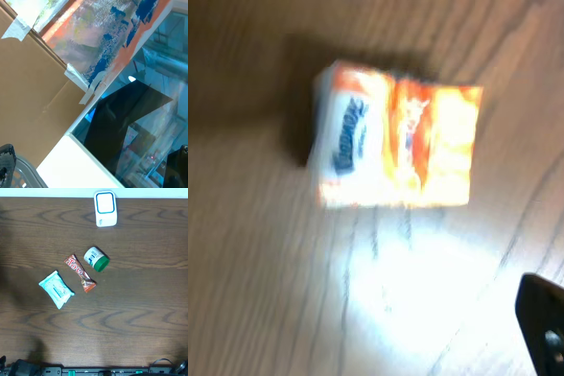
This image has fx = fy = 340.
The orange-and-white packet seen at (396, 133): left or right of the hand?
right
What's the approach-axis offset to the orange-and-white packet seen at (396, 133) from the fingertips in cm?
6.7
For the gripper to line up with the orange-and-white packet seen at (396, 133), what vertical move in the gripper's frame is needed in cm?
up by 3.2
